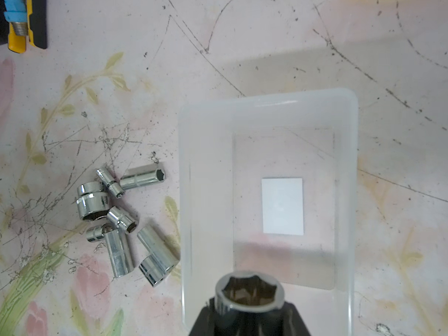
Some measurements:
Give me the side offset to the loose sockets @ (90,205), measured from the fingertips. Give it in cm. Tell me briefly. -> From here, 16.2 centimeters left.
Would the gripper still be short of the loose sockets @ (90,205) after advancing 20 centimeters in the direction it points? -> Nope.
